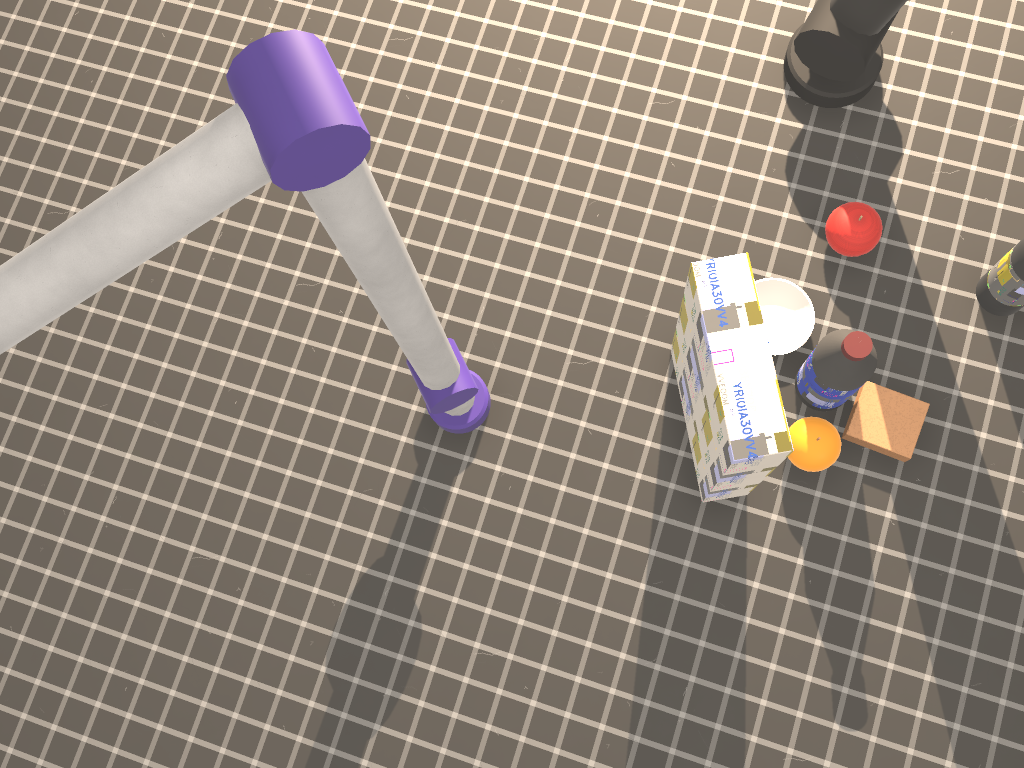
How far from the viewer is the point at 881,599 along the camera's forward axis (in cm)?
120.4

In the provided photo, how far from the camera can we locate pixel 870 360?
3.676 feet

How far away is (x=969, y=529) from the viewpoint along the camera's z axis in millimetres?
1213

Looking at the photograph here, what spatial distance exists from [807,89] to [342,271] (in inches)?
25.72

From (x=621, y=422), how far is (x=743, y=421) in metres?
0.345

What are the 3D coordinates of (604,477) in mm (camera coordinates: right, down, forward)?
(115, 116, 1266)

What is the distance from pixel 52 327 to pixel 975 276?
120.7 centimetres

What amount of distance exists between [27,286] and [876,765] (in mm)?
1017

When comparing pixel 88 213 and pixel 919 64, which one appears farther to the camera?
pixel 919 64

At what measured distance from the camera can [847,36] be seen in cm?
121.3

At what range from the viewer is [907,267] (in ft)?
4.243

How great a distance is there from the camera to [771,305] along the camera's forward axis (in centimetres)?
129.3

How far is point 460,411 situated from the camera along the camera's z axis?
1247mm

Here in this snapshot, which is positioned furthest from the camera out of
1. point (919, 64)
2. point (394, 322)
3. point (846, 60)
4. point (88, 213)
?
point (919, 64)

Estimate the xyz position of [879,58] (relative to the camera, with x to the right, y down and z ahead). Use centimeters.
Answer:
(47.6, -42.2, 132.5)

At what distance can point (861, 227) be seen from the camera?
49.09 inches

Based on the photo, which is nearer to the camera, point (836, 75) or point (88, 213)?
point (88, 213)

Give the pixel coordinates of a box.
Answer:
[885,421]
